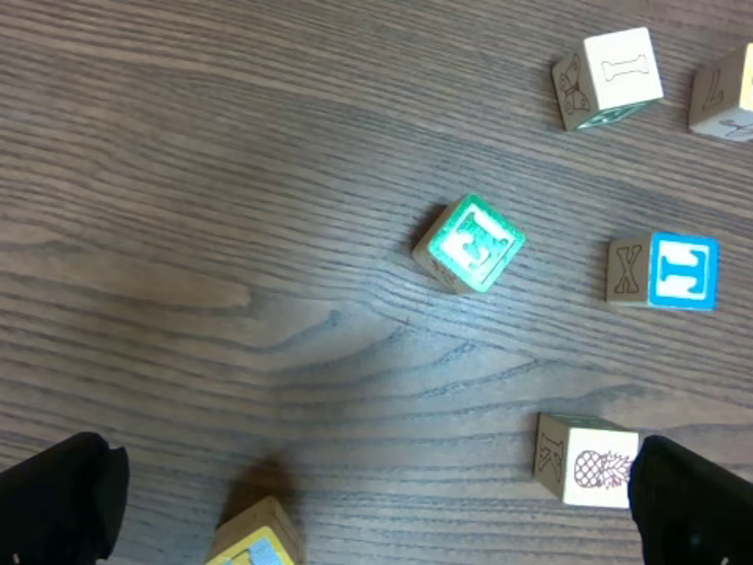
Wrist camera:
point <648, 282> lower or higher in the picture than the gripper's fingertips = higher
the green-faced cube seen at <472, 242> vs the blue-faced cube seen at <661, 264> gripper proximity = the green-faced cube
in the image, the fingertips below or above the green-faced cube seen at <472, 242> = below
